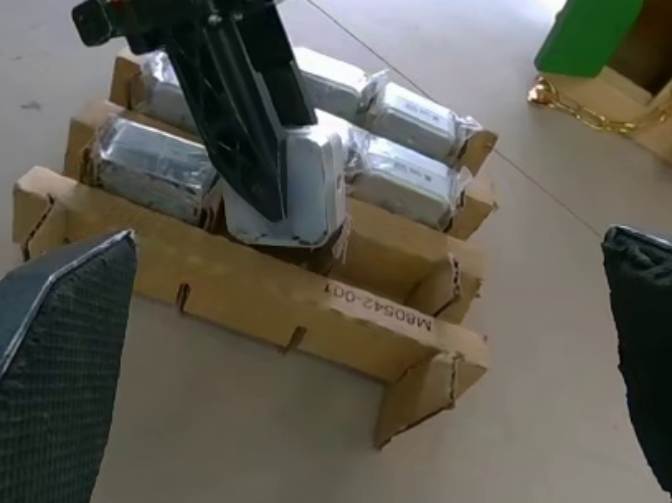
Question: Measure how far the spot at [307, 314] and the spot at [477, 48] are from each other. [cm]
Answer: 29.5 centimetres.

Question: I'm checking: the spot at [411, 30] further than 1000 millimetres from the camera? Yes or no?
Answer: No.

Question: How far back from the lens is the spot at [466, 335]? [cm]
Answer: 25.2 centimetres.

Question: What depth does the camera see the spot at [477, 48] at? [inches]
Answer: 18.1 inches.

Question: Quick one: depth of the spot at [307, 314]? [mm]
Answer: 244 millimetres.

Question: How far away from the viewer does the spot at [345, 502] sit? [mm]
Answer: 231 millimetres.

